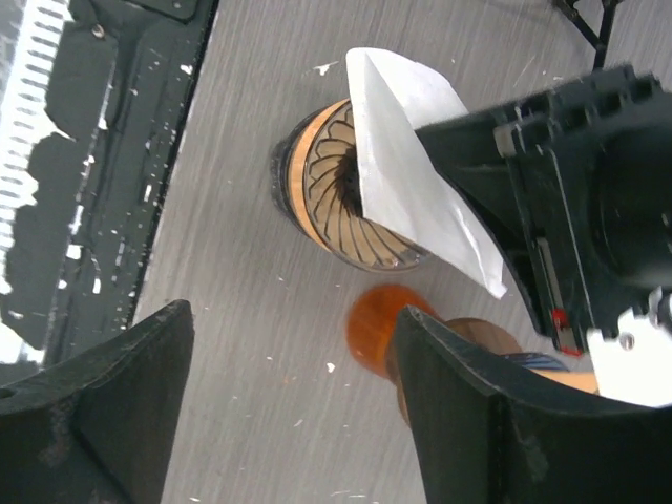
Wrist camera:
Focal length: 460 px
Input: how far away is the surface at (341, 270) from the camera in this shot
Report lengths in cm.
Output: about 43.8 centimeters
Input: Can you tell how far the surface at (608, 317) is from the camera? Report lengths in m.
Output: about 0.171 meters
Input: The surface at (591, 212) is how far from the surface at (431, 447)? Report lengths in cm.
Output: about 10.3 centimeters
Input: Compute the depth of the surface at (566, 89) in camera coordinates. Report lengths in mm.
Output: about 165 millimeters
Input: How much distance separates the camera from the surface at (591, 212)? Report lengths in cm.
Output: about 16.3 centimeters
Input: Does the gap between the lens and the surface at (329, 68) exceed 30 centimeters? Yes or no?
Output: yes
